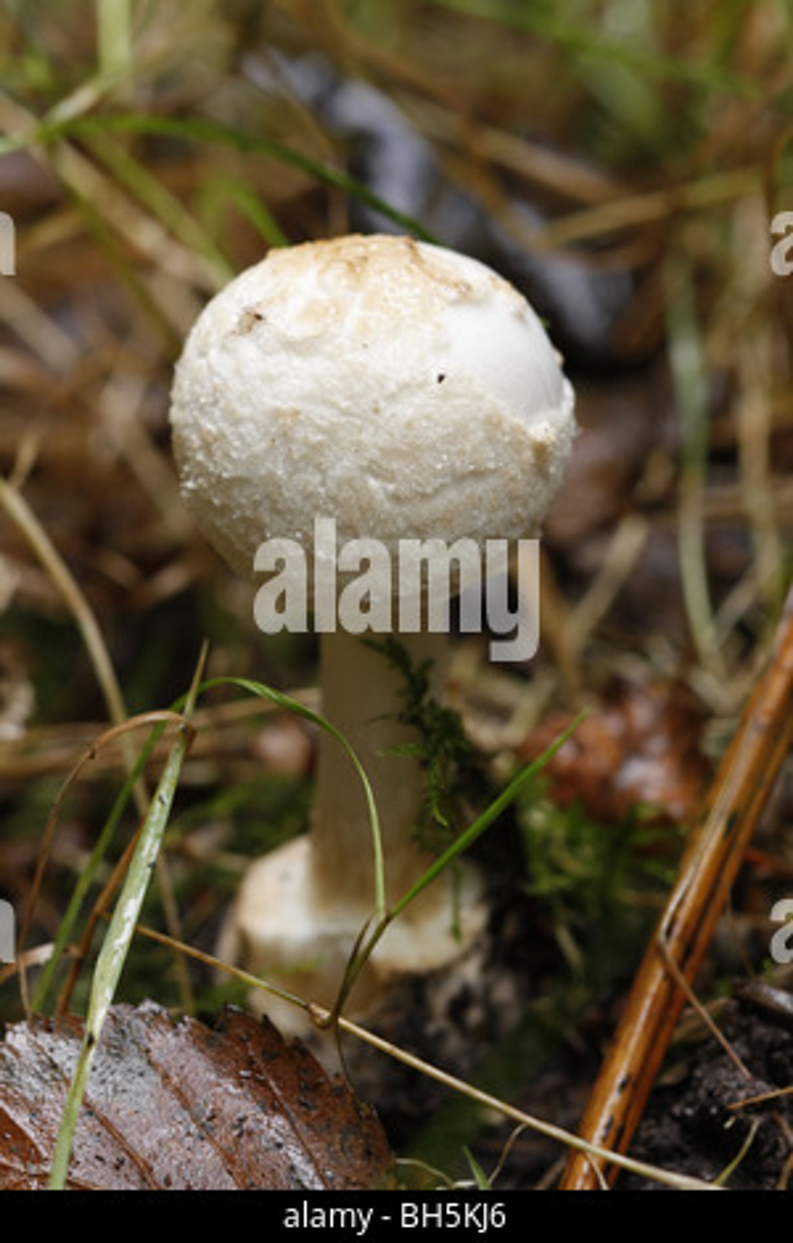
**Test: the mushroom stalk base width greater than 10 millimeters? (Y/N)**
Y

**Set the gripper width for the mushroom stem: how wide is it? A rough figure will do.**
13 millimeters

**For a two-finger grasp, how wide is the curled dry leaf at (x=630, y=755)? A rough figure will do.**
19 millimeters

